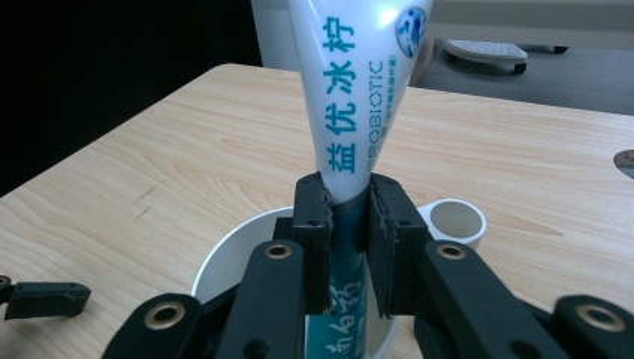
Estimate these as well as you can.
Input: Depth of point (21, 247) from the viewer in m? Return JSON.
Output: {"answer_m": 0.279}
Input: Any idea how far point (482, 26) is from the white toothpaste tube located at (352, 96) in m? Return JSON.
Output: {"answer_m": 1.377}
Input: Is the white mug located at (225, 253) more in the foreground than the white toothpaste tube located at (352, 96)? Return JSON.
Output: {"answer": false}
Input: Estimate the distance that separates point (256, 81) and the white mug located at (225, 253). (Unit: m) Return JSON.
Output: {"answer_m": 0.396}
